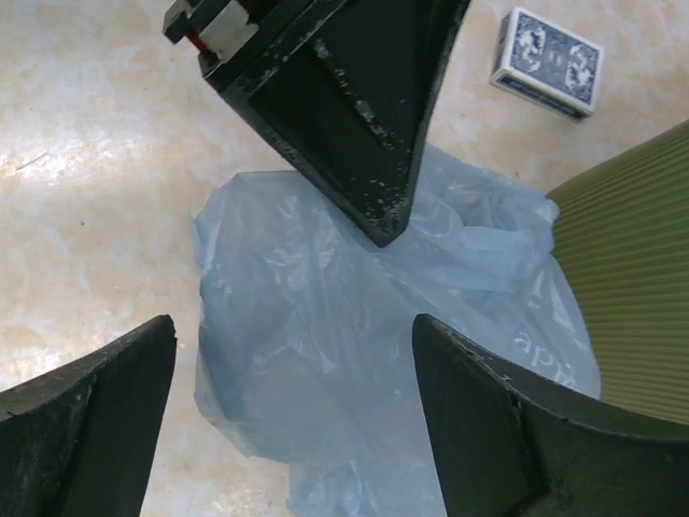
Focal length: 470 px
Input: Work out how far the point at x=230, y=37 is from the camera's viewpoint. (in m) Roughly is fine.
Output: 0.10
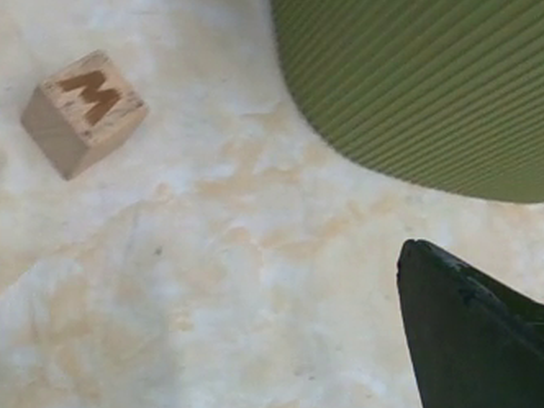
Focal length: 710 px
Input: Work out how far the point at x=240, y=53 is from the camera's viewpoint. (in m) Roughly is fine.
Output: 0.33
